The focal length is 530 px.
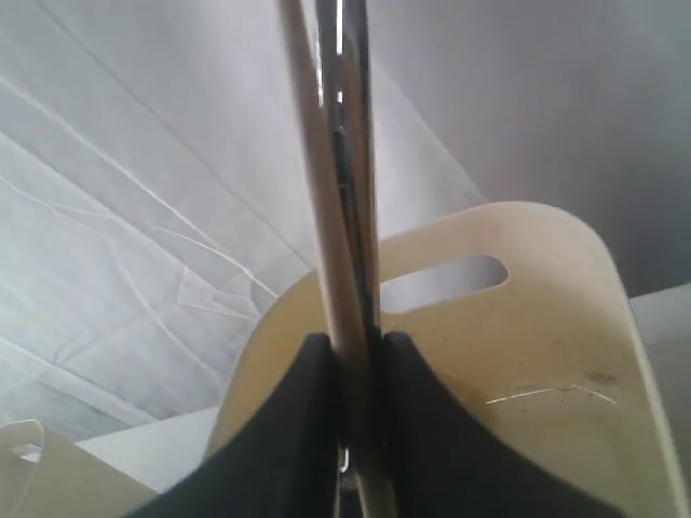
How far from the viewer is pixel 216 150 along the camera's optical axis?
1.319ft

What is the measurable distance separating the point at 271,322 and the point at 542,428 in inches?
6.87

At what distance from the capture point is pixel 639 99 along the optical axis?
1.086ft

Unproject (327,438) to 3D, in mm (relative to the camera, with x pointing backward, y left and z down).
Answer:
(-88, 3, 33)

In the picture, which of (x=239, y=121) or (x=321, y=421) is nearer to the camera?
(x=321, y=421)

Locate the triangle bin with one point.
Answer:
(519, 324)

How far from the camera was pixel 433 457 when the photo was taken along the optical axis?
68 mm

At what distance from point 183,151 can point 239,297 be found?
0.17 m

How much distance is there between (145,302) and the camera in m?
0.54

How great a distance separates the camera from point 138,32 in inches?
13.06

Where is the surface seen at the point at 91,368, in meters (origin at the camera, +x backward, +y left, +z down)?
(-0.625, 0.295, 0.153)

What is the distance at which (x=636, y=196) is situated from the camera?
380 millimetres

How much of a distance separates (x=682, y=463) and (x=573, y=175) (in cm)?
18.9

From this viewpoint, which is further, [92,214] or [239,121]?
[92,214]

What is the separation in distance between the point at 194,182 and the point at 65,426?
0.49m

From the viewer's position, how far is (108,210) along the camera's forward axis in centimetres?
45.0

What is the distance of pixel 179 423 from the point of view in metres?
0.52
